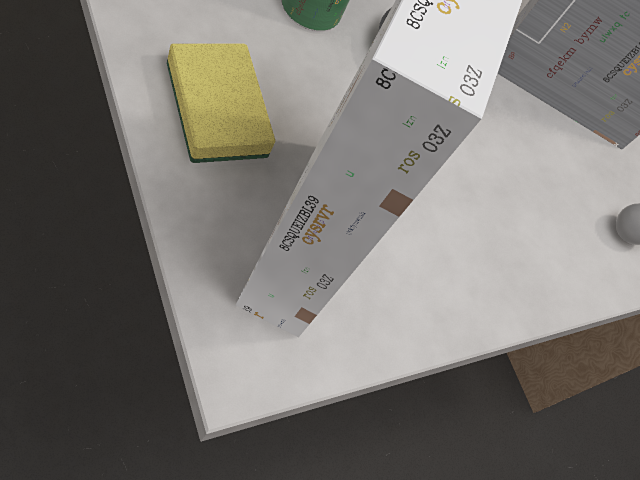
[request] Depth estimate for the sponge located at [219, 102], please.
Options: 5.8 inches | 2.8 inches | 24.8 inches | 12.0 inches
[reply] 24.8 inches
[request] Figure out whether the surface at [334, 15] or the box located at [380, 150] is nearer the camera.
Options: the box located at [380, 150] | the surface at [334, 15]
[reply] the box located at [380, 150]
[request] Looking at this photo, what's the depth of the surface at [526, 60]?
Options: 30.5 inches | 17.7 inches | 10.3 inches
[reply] 30.5 inches
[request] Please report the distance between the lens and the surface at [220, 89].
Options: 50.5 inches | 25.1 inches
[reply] 25.1 inches
